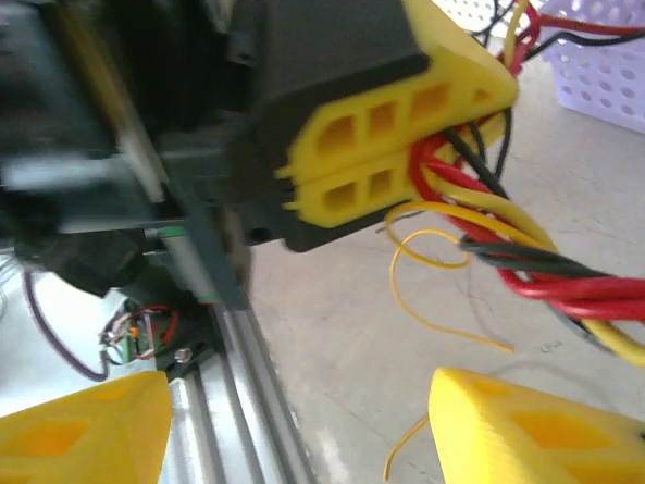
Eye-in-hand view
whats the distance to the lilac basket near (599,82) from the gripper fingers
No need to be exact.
0.30 metres
